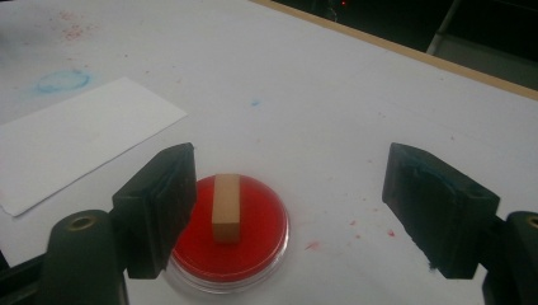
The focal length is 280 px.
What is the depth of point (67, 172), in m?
0.21
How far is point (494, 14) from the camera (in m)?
1.29
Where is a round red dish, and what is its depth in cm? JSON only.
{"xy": [218, 267], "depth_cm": 15.2}
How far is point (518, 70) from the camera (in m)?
1.35
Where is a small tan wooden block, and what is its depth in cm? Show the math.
Pixel: (226, 200)
Opposite edges: (225, 174), (225, 243)
Span in pixels = 243 - 174 = 69 px
True span ≈ 4.0 cm
Distance = focal length × true span / span in pixels = 280 × 4.0 / 69 = 16.2 cm
